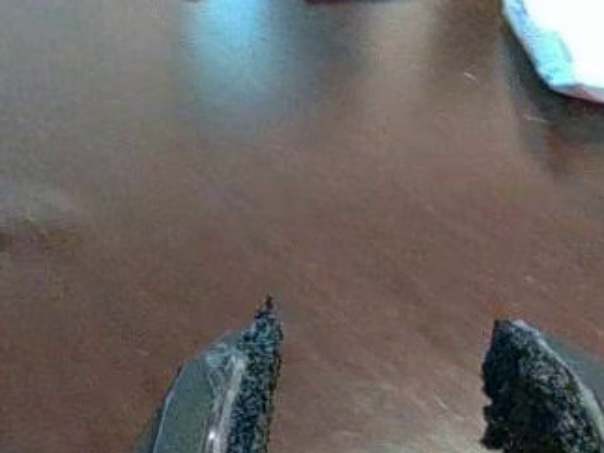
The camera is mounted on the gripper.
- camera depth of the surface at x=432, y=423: 0.20 meters
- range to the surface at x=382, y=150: 0.31 meters
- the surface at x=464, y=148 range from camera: 0.32 meters
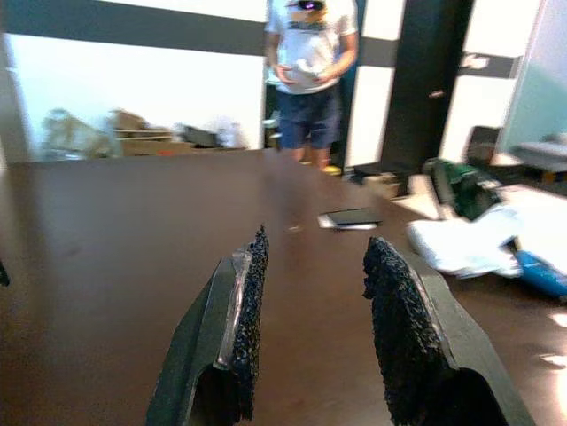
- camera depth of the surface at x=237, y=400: 0.07 meters
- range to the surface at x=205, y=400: 0.07 meters
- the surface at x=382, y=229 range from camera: 0.57 meters
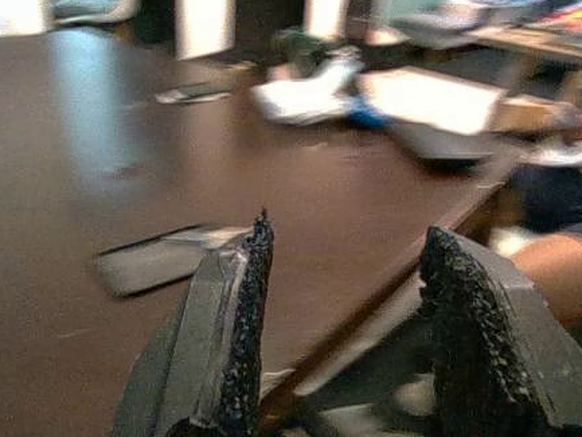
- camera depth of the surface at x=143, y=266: 0.39 meters
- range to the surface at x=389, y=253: 0.43 meters
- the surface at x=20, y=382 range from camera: 0.29 meters
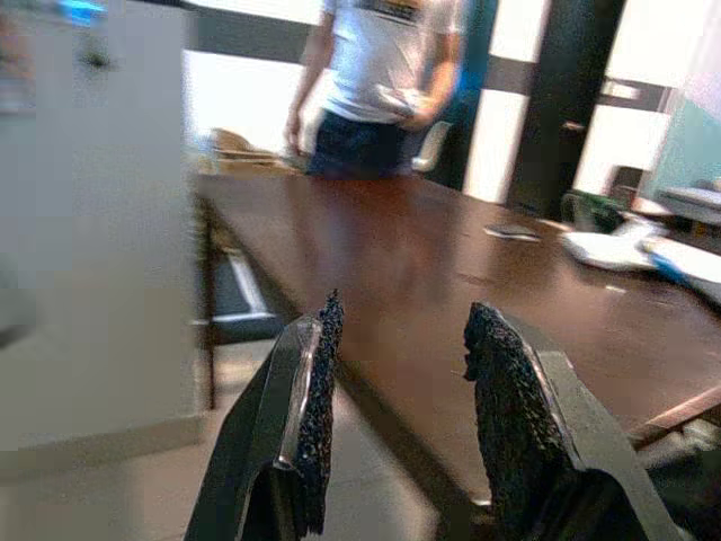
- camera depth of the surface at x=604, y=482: 0.07 meters
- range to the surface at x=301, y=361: 0.08 meters
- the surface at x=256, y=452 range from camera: 0.07 meters
